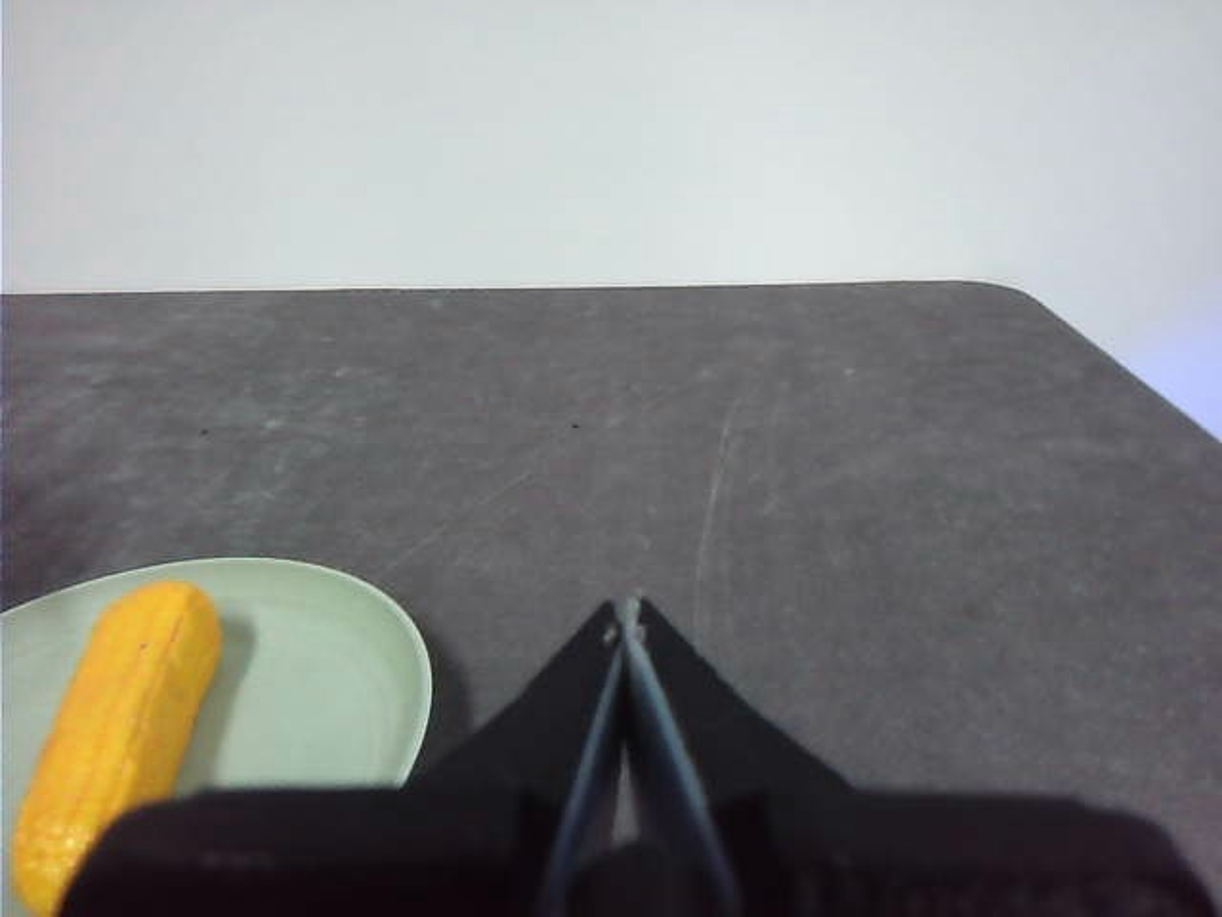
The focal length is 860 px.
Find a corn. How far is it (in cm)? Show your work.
Pixel: (121, 734)
Edge pixels: (52, 725), (175, 776)
Size in the image = √((175 - 52)² + (776 - 725)²) = 133 px
Actual size ≈ 3.9 cm
Distance = focal length × actual size / size in the image = 860 × 3.9 / 133 = 25.2 cm
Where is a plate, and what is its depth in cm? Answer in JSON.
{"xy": [354, 669], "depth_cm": 33.0}
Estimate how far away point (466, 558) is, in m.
0.408
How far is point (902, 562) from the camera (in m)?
0.400
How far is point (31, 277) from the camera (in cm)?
77.9
